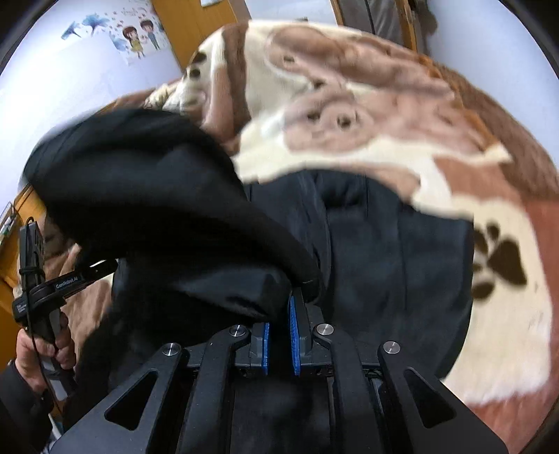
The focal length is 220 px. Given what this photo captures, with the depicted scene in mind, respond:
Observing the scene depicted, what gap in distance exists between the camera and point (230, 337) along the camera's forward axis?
2.90 inches

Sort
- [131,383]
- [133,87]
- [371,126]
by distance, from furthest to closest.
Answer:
[133,87]
[371,126]
[131,383]

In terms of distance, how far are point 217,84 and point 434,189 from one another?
1.781ft

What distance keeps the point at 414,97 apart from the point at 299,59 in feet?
1.04

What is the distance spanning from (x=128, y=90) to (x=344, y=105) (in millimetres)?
1817

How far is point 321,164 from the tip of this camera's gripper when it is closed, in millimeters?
292

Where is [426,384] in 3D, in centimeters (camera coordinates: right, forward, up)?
(4.6, 4.2, -4.6)

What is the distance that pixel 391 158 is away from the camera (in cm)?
31.9

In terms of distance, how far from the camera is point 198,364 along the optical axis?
6.0 cm

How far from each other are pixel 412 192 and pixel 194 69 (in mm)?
616

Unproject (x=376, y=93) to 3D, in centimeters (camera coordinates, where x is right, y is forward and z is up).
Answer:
(25.2, 42.3, 36.3)

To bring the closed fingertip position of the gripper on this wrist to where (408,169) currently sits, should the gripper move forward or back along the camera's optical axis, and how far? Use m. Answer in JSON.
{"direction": "forward", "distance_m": 0.162}

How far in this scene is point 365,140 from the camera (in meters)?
0.37

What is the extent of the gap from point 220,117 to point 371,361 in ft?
1.89

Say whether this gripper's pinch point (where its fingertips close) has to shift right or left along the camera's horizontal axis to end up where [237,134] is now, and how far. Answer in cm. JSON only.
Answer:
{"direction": "left", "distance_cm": 10.5}

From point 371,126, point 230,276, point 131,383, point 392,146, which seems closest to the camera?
point 131,383

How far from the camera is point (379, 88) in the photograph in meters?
0.42

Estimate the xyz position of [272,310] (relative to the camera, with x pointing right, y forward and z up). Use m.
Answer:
(-0.003, 0.094, -0.035)

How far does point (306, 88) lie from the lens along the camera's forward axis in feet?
1.40

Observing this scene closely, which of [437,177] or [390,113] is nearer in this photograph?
[437,177]

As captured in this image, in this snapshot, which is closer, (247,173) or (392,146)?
(392,146)

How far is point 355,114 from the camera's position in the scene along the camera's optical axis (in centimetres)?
40.5

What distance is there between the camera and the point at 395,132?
0.36 metres

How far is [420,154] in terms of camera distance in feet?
1.00

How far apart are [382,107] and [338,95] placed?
4.47 inches

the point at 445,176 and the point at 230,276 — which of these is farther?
the point at 445,176

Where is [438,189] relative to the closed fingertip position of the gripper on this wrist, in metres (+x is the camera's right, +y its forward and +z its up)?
(0.236, 0.118, 0.102)
